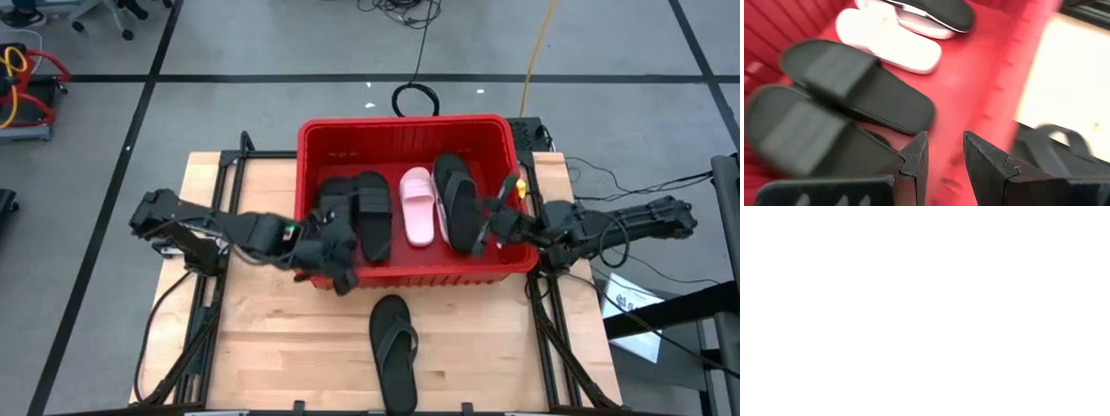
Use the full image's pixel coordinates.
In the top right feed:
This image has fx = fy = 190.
Q1. Along the direction of approach, how far does the black slides at (853, 85) lie ahead of the tips in inches? Format: JSON
A1. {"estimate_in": 6.3}

Q2. Can you see if the black slides at (853, 85) is left of the fingertips? Format: JSON
A2. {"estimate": true}

